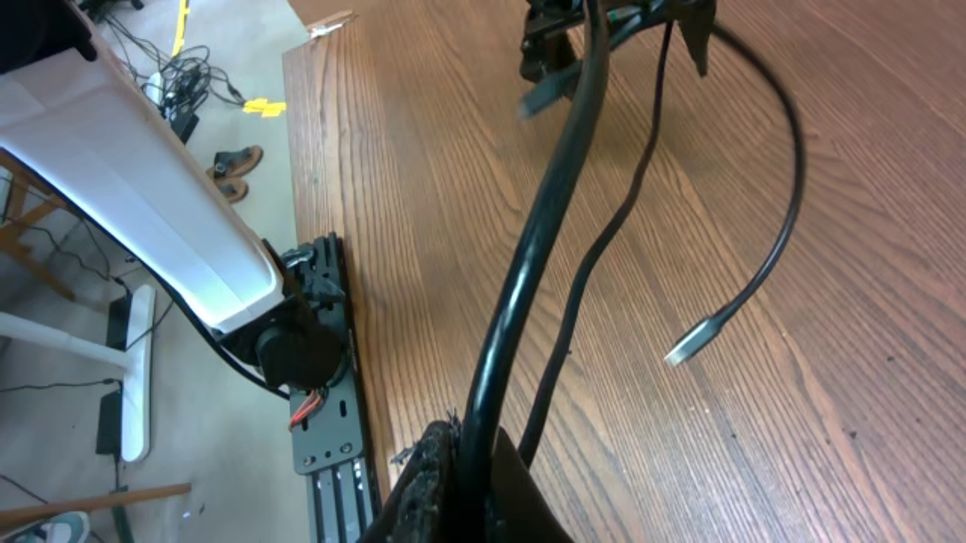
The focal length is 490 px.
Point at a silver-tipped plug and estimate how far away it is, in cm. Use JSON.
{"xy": [699, 337], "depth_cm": 40.7}
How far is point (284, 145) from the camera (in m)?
2.075
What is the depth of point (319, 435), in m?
0.442
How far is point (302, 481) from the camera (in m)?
1.352
